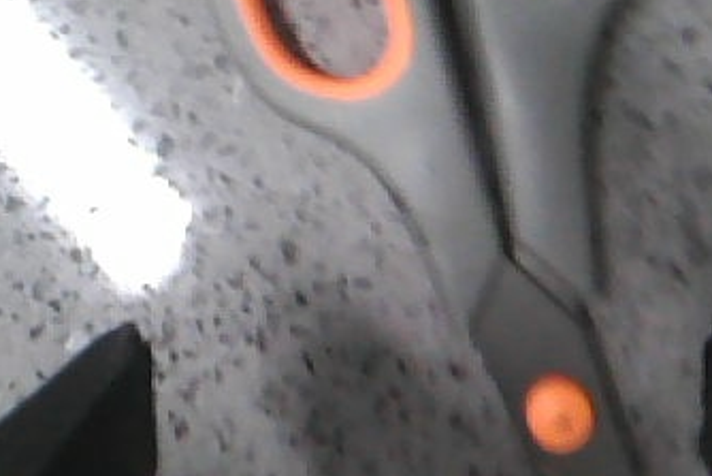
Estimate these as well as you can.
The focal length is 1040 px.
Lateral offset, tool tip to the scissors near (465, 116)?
right 0.3 centimetres

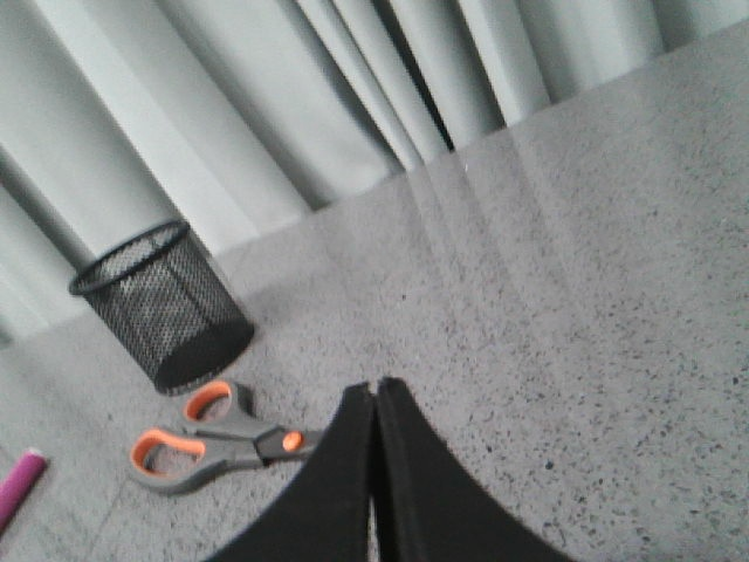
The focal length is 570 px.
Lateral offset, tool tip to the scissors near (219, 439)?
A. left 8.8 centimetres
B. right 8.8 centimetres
A

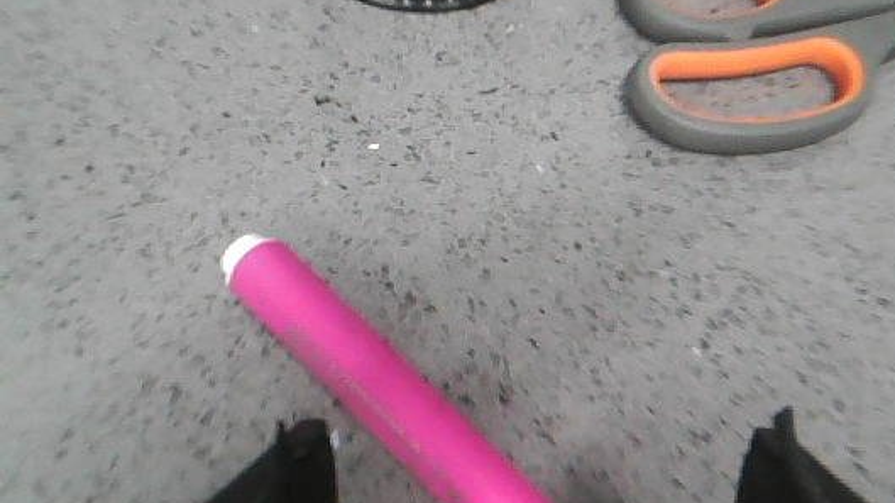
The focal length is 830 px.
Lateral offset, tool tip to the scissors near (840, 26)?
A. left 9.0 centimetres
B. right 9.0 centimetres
B

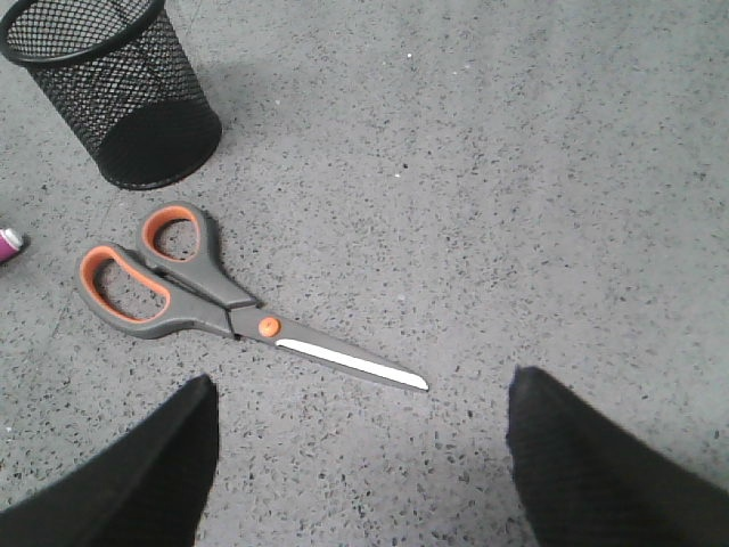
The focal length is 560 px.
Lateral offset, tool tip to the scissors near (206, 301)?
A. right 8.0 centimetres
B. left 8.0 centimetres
B

